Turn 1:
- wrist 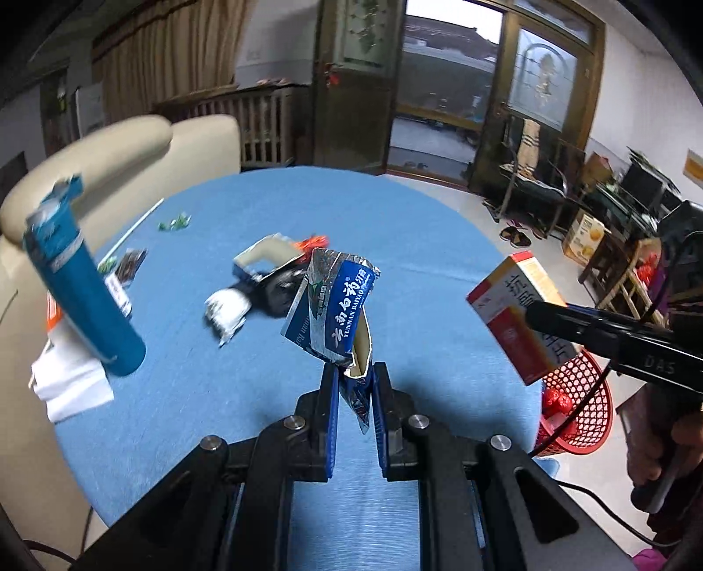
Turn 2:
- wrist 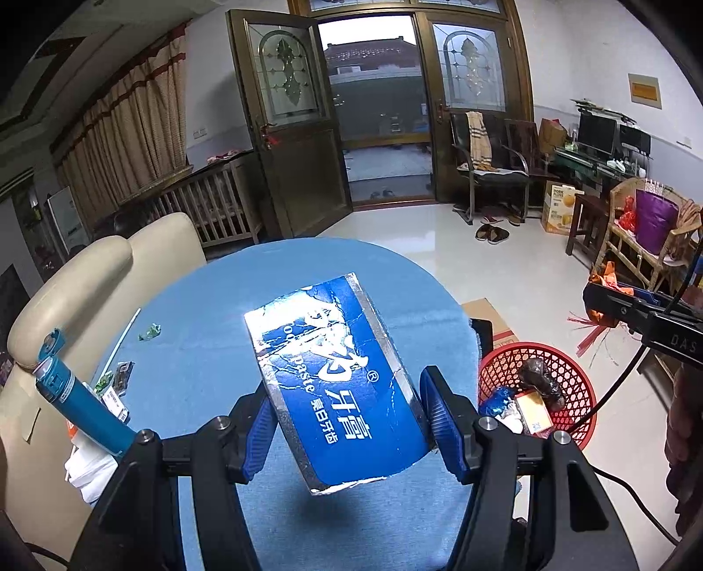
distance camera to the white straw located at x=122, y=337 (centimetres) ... 54.2
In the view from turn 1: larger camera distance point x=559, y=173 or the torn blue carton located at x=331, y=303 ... point x=559, y=173
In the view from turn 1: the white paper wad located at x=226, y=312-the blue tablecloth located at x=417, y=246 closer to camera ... white paper wad
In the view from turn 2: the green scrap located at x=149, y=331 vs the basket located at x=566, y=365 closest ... basket
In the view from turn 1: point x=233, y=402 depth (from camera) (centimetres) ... 23.6
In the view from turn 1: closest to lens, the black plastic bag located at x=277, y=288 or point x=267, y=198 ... black plastic bag located at x=277, y=288
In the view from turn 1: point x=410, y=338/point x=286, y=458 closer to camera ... point x=286, y=458
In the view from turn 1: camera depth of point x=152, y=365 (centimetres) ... 24.7
